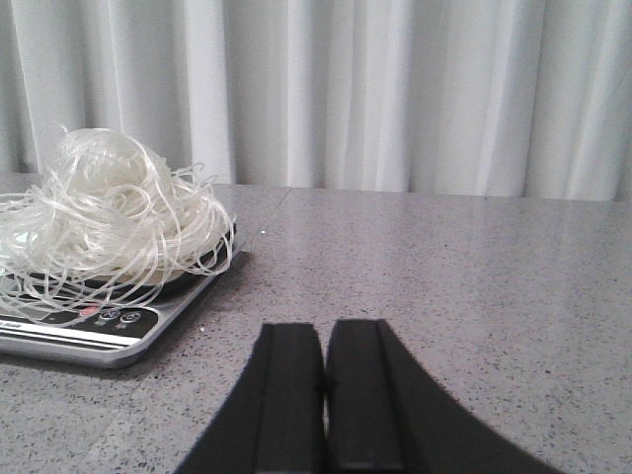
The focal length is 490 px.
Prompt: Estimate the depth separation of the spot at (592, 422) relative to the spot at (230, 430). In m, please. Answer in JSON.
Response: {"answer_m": 0.193}

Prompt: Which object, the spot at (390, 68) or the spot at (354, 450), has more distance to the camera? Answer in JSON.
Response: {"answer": "spot at (390, 68)"}

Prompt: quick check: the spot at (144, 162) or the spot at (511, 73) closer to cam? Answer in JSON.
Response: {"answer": "spot at (144, 162)"}

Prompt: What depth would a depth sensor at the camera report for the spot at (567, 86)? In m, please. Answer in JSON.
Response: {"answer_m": 0.650}

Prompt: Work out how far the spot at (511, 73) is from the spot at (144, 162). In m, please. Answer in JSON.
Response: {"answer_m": 0.496}

